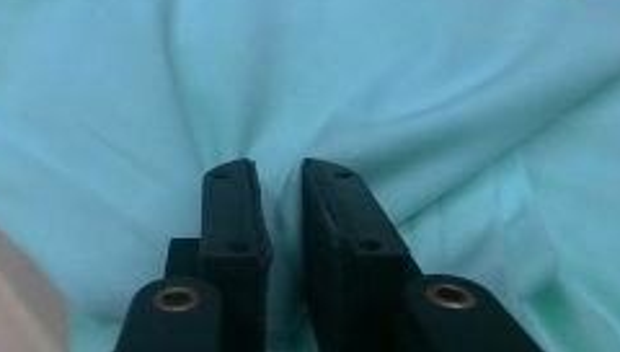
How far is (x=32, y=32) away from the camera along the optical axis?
12.6 cm

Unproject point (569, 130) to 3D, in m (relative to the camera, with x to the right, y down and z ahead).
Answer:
(0.060, -0.011, 0.142)

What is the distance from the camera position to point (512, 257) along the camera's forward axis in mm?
111

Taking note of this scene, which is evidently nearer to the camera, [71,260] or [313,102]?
[71,260]

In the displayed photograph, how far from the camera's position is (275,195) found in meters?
0.114

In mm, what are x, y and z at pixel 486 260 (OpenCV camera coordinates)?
(32, 16, 110)

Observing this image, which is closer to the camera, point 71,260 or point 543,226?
point 71,260

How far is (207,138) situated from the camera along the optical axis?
12.1 cm

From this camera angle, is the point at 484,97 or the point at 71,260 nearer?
the point at 71,260

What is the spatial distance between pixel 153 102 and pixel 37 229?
0.039 m

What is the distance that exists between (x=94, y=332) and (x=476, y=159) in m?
0.088

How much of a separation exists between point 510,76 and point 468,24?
0.072 feet

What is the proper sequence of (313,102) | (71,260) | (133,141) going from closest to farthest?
(71,260), (133,141), (313,102)

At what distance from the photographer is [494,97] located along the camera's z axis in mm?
135

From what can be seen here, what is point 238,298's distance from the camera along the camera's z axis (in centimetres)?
7.4

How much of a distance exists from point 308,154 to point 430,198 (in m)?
0.027

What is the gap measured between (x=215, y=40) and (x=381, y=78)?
0.136 ft

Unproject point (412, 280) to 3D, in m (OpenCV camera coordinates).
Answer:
(0.013, 0.014, 0.076)

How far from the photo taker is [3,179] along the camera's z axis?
0.099 metres

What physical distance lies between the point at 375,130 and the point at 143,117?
0.050 metres

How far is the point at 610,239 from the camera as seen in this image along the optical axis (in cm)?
12.1

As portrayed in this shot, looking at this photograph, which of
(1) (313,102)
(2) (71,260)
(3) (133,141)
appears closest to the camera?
(2) (71,260)

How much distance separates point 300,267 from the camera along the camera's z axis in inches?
3.91
